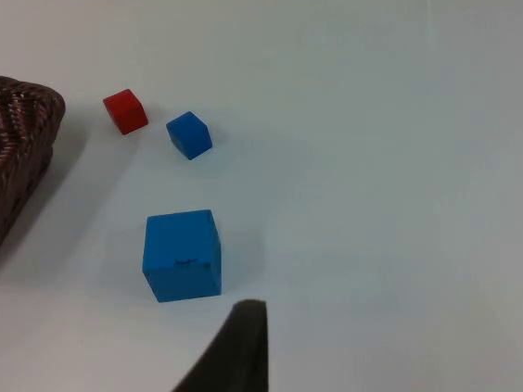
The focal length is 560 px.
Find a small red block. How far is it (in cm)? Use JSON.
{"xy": [126, 111], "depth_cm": 55.3}
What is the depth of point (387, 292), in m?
0.435
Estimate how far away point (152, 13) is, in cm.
71.0
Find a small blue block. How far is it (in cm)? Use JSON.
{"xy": [189, 133], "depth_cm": 52.5}
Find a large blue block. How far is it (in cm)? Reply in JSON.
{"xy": [182, 255], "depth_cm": 41.1}
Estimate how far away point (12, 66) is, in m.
0.655
